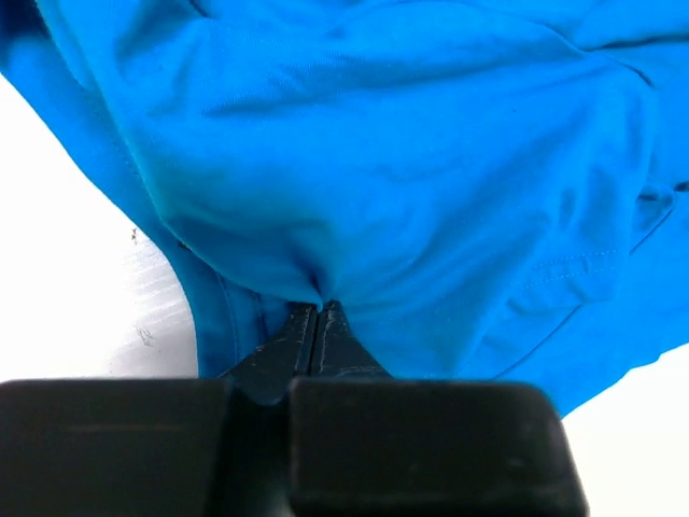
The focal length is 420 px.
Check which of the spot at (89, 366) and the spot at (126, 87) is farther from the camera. spot at (89, 366)
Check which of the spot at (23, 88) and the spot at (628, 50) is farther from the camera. spot at (628, 50)
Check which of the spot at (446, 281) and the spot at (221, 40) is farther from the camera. spot at (446, 281)
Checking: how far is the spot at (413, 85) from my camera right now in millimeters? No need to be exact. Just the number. 140
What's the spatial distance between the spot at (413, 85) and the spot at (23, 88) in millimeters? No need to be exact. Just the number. 115
